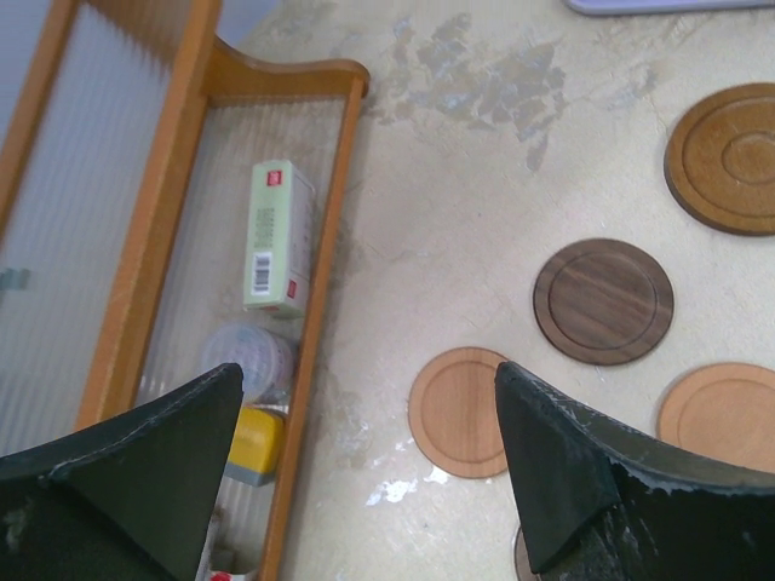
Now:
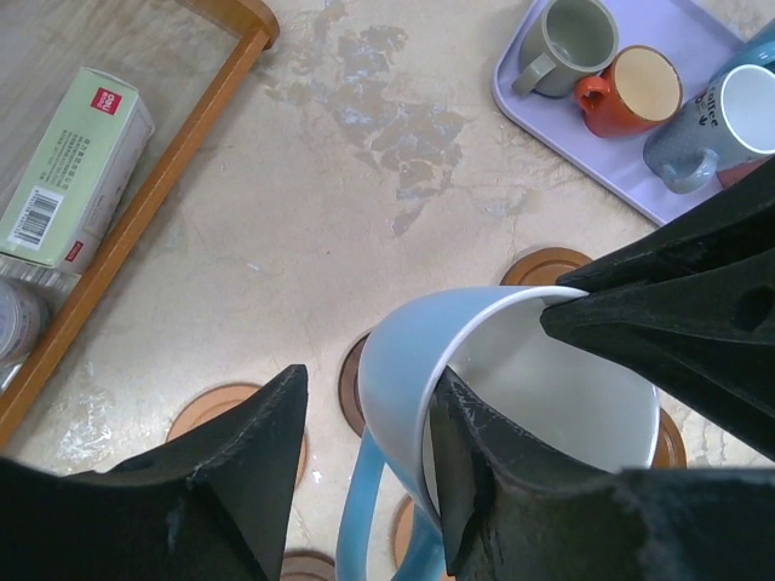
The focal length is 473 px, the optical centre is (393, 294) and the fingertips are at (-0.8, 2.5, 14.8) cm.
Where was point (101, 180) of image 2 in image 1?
[289, 231]
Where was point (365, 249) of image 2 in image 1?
[510, 197]
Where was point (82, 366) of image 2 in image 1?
[330, 380]
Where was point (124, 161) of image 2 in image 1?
[300, 215]
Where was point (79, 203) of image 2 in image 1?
[282, 253]
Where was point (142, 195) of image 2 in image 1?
[322, 236]
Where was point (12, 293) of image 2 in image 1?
[266, 332]
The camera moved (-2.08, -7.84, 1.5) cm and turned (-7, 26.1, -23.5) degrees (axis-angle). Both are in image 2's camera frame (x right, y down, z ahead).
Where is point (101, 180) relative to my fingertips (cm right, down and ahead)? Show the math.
Same point in image 1: (289, 231)
Lens distortion: small
With the camera's turn undone = (289, 231) rotated by (7, -26.1, 23.5) degrees = (77, 52)
Shift in y = 52 - 180 = -128 px
Pixels from centre = 52 - 294 = -242 px
Depth = (focal length · move down - pixels from centre · move ahead) / shift = (473 · (-7.84) - (-242) · 1.5) / (-128) = (-3708.32 - (-363)) / (-128) = -3345.32 / (-128) = 26.1 cm
Right of the camera ≈ -16.3 cm
Down from the camera ≈ -6.4 cm
From the fingertips = (right, down, depth) - fingertips = (-16.3, -6.4, 26.1) - (-0.8, 2.5, 14.8) = (-15.5, -8.9, 11.3) cm
Is that point where the fingertips would close? no
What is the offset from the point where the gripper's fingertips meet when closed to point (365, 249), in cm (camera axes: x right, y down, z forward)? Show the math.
Same point in image 1: (510, 197)
Lens distortion: small
With the camera's turn undone = (510, 197) rotated by (7, -26.1, 23.5) degrees = (338, 150)
Shift in y = 150 - 249 = -99 px
Pixels from centre = 150 - 294 = -144 px
Depth = (focal length · move down - pixels from centre · move ahead) / shift = (473 · (-7.84) - (-144) · 1.5) / (-99) = (-3708.32 - (-216)) / (-99) = -3492.32 / (-99) = 35.3 cm
Right of the camera = (x - centre x) · depth / focal length = (365 - 393) · 35.3 / 473 = -2.1 cm
Down from the camera = (y - centre y) · depth / focal length = (249 - 294) · 35.3 / 473 = -3.4 cm
From the fingertips = (right, down, depth) - fingertips = (-2.1, -3.4, 35.3) - (-0.8, 2.5, 14.8) = (-1.3, -5.9, 20.5) cm
Is that point where the fingertips would close? no
